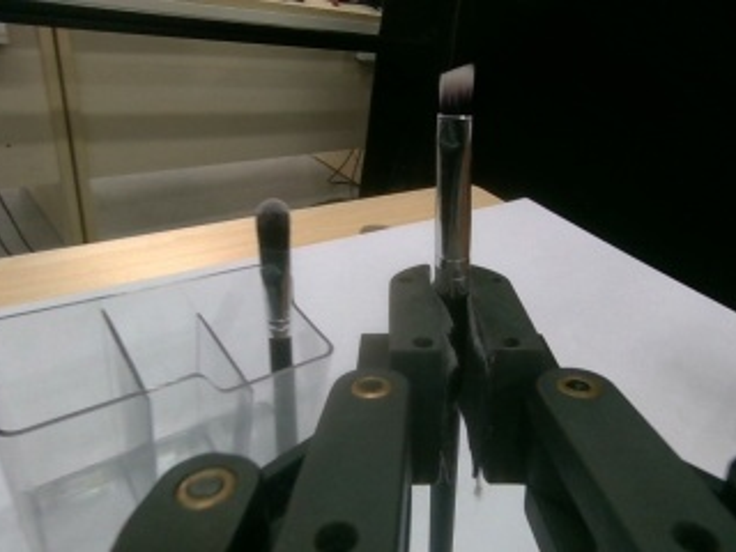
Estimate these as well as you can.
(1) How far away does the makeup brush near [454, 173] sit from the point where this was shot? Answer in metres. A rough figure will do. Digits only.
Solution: 0.09
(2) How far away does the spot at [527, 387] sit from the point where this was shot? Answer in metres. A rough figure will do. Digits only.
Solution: 0.07
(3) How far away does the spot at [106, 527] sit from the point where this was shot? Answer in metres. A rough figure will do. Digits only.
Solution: 0.21
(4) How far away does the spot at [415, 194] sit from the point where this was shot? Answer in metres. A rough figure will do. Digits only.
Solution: 0.68
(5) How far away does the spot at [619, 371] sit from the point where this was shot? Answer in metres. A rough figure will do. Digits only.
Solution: 0.40
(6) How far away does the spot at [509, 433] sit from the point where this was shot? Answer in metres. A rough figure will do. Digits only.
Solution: 0.08
